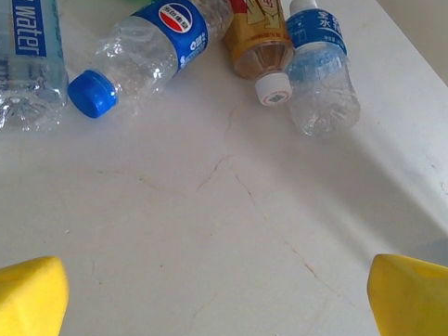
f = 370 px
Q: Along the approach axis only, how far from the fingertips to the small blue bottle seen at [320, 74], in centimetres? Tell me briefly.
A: That'd be 26.1 centimeters.
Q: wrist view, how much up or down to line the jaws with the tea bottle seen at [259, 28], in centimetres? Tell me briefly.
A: Jog 2.0 centimeters up.
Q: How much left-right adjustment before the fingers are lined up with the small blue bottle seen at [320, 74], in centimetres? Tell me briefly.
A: I'd say 9.8 centimeters right.
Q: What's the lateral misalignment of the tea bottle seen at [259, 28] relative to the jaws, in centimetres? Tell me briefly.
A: Best guess: 3.9 centimeters right.
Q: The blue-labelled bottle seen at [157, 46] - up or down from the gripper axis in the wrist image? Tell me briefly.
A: Should be up.
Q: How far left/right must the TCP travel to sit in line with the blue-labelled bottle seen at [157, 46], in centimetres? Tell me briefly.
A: Something like 4.1 centimeters left.
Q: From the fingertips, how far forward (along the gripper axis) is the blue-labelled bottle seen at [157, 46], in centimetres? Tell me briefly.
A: Around 19.1 centimeters forward.
